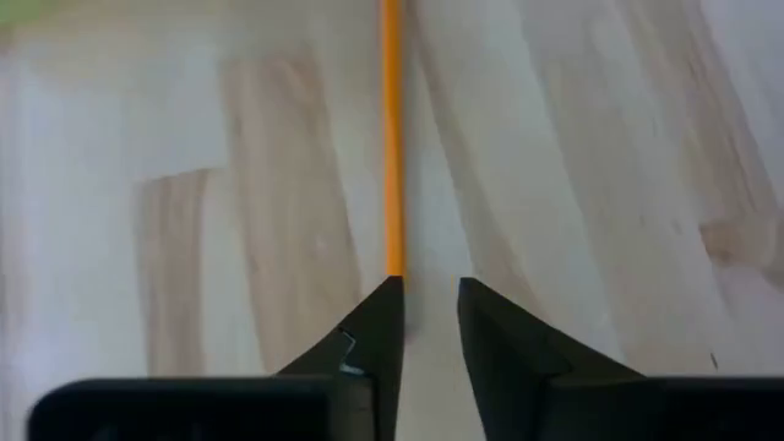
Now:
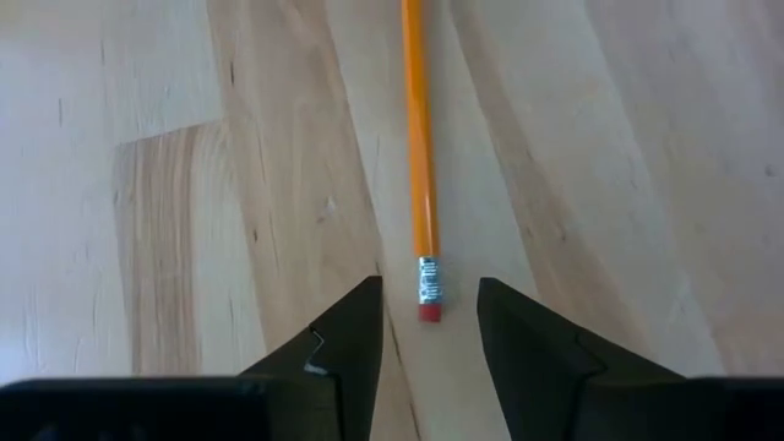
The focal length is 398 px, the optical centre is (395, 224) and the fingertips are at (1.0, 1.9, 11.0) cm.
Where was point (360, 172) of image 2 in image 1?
[344, 215]
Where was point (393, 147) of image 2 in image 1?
[372, 195]
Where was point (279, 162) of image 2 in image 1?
[277, 204]
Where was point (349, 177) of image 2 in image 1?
[335, 219]
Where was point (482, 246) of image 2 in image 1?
[441, 279]
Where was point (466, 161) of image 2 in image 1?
[432, 208]
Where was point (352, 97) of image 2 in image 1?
[338, 148]
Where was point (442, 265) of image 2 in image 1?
[410, 293]
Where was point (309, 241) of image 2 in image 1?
[300, 273]
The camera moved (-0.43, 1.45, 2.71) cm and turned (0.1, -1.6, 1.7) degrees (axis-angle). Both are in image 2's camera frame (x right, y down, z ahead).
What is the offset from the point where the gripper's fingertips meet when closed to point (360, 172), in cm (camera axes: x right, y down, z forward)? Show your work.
In image 1: (344, 215)
Lens distortion: small
Corrected for the turn = (344, 215) rotated by (-0.1, 1.6, -1.7) degrees = (355, 217)
Disparity in y = 217 - 172 = 45 px
Pixels from centre = 217 - 224 = -7 px
Depth = (focal length · move down - pixels from centre · move ahead) / disparity = (398 · 1.45 - (-7) · 2.71) / 45 = (577.1 - (-18.97)) / 45 = 596.07 / 45 = 13.2 cm
Right of the camera = (x - centre x) · depth / focal length = (360 - 395) · 13.2 / 398 = -1.2 cm
Down from the camera = (y - centre y) · depth / focal length = (172 - 224) · 13.2 / 398 = -1.7 cm
From the fingertips = (right, down, depth) - fingertips = (-1.2, -1.7, 13.2) - (1.0, 1.9, 11.0) = (-2.2, -3.6, 2.2) cm
Between the fingers? no
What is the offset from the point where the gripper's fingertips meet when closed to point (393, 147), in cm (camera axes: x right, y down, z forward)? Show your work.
In image 1: (372, 195)
Lens distortion: small
Corrected for the turn = (372, 195) rotated by (-0.1, 1.6, -1.7) degrees = (382, 196)
Disparity in y = 196 - 147 = 49 px
Pixels from centre = 196 - 224 = -28 px
Depth = (focal length · move down - pixels from centre · move ahead) / disparity = (398 · 1.45 - (-28) · 2.71) / 49 = (577.1 - (-75.88)) / 49 = 652.98 / 49 = 13.3 cm
Right of the camera = (x - centre x) · depth / focal length = (393 - 395) · 13.3 / 398 = -0.1 cm
Down from the camera = (y - centre y) · depth / focal length = (147 - 224) · 13.3 / 398 = -2.6 cm
From the fingertips = (right, down, depth) - fingertips = (-0.1, -2.6, 13.3) - (1.0, 1.9, 11.0) = (-1.1, -4.5, 2.3) cm
Between the fingers? no
